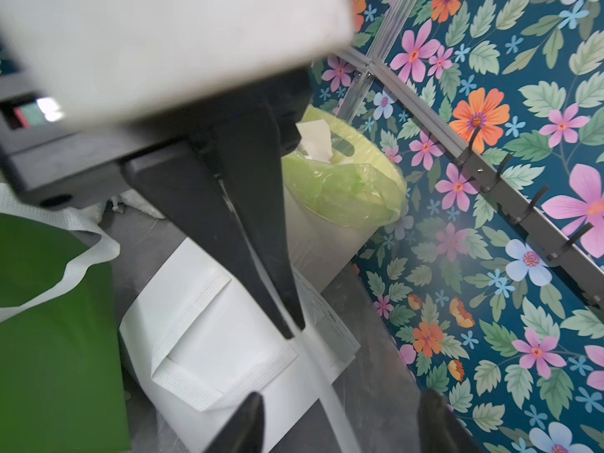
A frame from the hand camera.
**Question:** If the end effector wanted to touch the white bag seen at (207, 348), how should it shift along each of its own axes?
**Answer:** 14.2 cm to the left, 14.7 cm down, 16.7 cm forward

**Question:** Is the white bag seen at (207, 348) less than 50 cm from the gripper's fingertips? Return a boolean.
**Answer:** true

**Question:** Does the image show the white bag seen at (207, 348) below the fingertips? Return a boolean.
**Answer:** false

